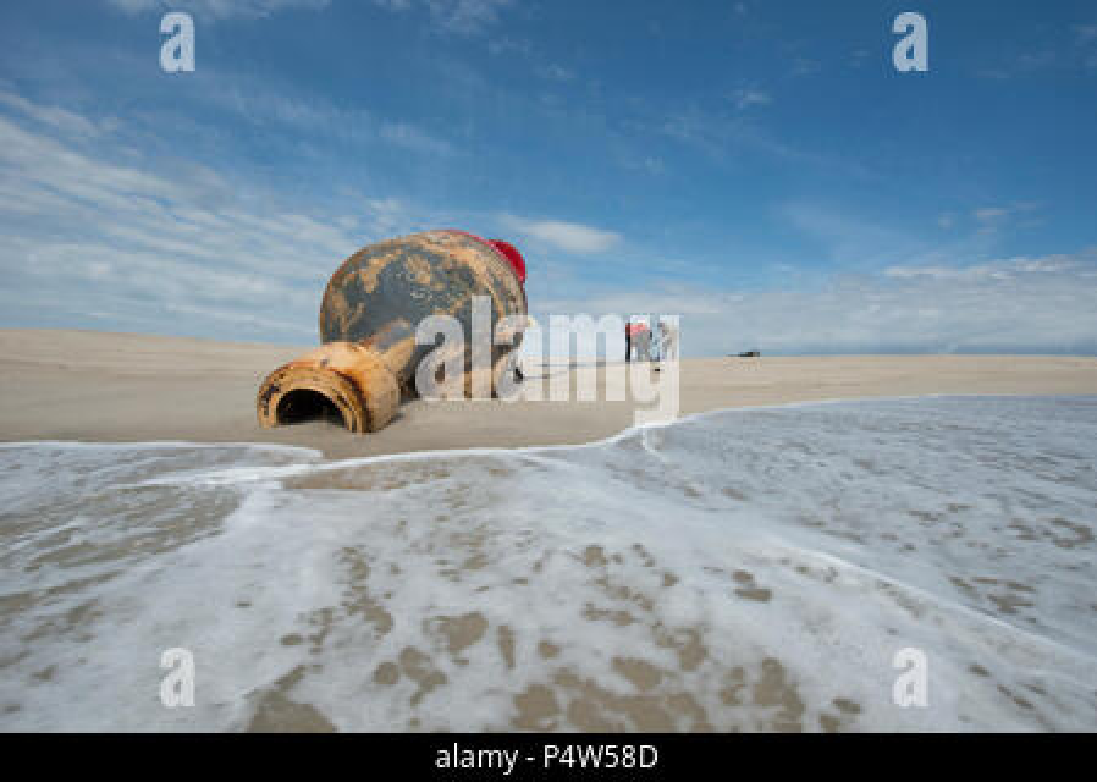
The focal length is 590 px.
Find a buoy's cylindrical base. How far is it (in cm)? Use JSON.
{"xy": [331, 389], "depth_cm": 407.0}
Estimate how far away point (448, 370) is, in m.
5.334
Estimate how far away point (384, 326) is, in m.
5.024
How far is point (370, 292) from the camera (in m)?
5.144
